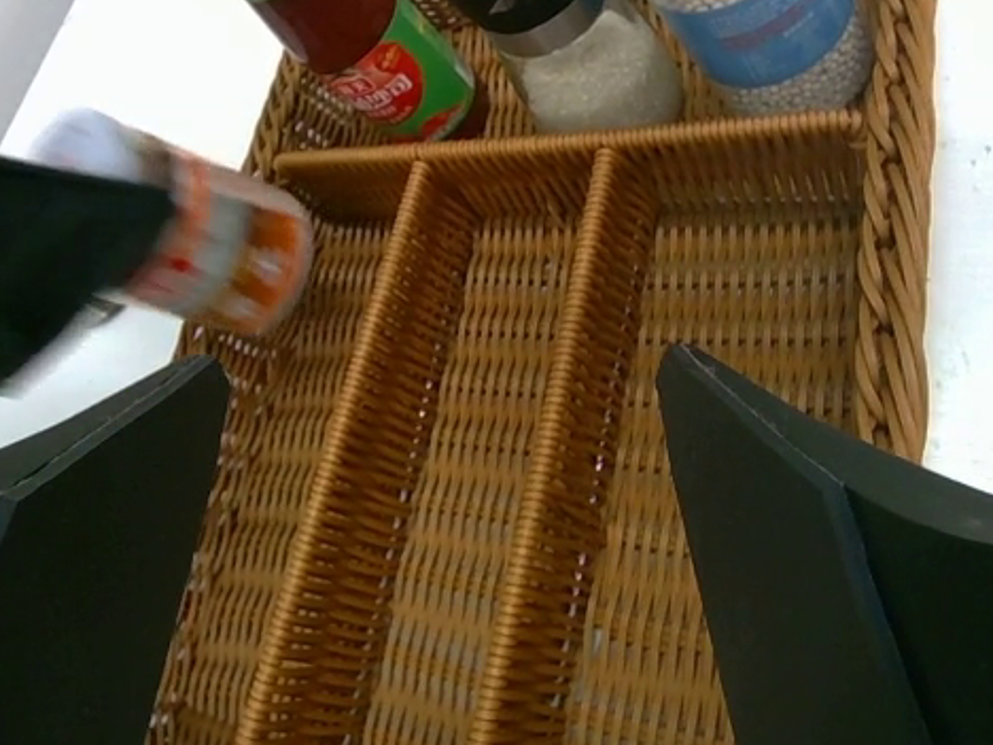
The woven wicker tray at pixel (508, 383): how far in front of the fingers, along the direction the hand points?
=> Close to 3.9in.
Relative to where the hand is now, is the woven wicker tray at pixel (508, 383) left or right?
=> right
